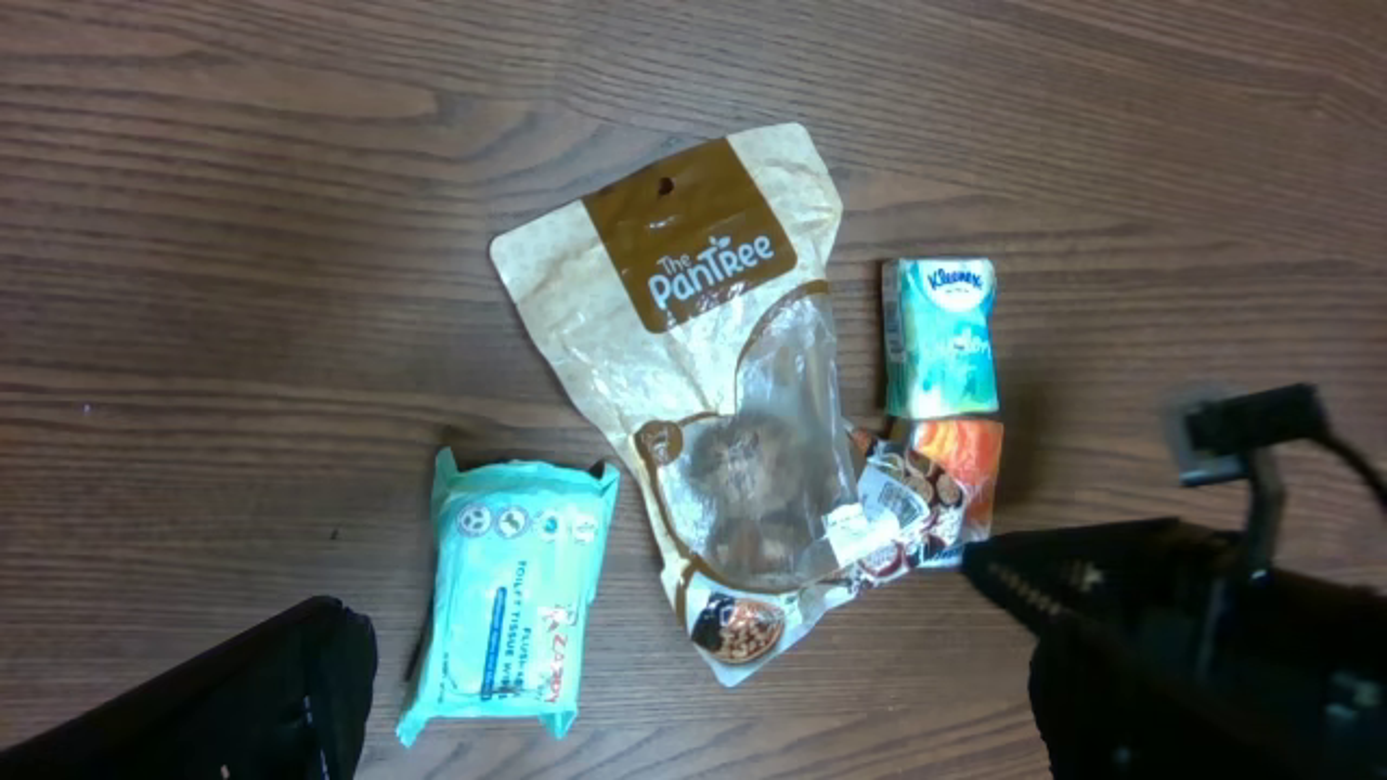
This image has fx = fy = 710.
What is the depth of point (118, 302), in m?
0.261
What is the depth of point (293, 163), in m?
0.270
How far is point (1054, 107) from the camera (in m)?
0.361
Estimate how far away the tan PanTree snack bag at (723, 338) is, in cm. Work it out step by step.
Real size ≈ 19.0 cm
Opposite edges: (637, 172), (842, 567)
Size in pixels = sqrt((842 - 637)^2 + (567 - 172)^2) = 445 px
Depth = focal length * real size / size in pixels = 710 * 19.0 / 445 = 30.3 cm
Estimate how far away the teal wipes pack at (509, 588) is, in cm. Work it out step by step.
Real size ≈ 10.8 cm
Opposite edges: (492, 715), (528, 462)
Size in pixels = sqrt((528 - 492)^2 + (715 - 462)^2) = 256 px
Depth = focal length * real size / size in pixels = 710 * 10.8 / 256 = 30.0 cm
